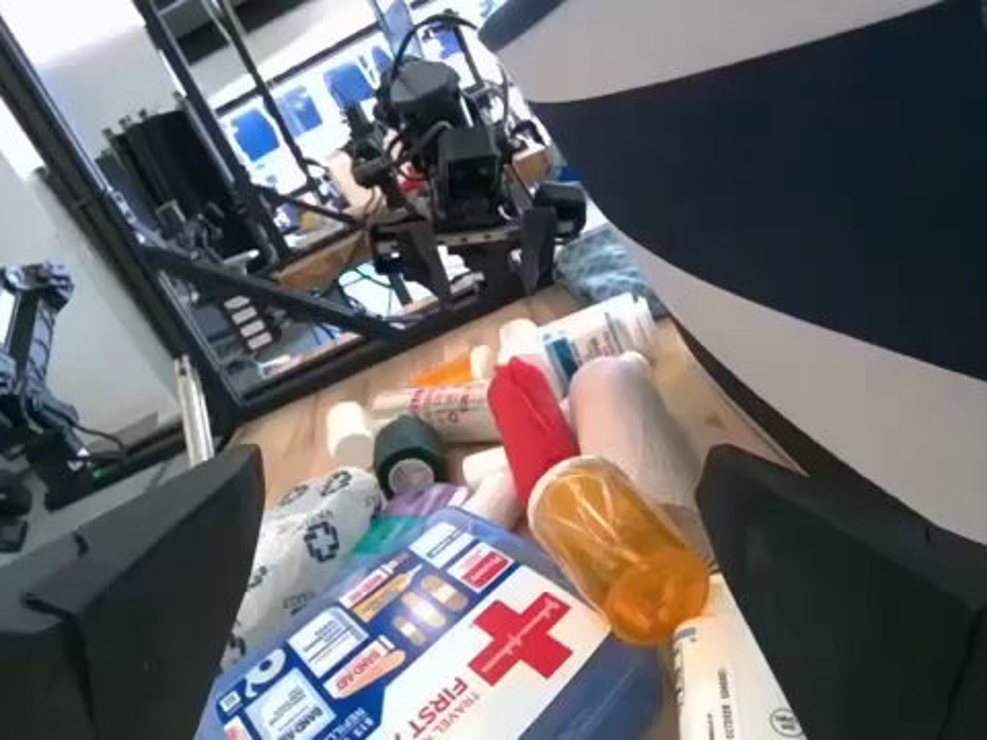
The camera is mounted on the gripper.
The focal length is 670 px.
Up or down from the gripper's aim in the wrist cam: how far to the orange pill bottle near <615, 539> (cm)?
down by 8.8
What three-part shift, in the hand's frame, reaches the pouch near <513, 597> (cm)?
right by 2.0, down by 12.7 and forward by 12.7
In which direction and by how much should the end effector translate sideways to align with the orange pill bottle near <615, 539> (cm)?
right by 5.4
